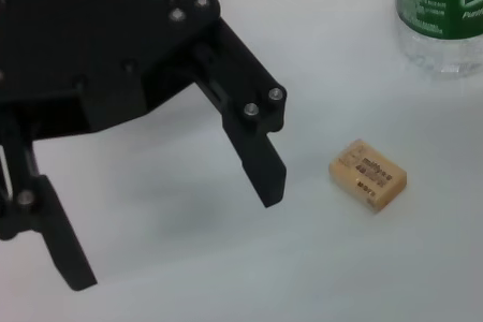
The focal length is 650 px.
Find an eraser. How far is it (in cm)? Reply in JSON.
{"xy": [361, 170], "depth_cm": 30.6}
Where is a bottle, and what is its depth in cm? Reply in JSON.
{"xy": [454, 11], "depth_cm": 30.0}
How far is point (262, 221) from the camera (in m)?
0.313
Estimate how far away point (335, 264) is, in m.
0.297
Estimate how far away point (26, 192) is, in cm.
17.5
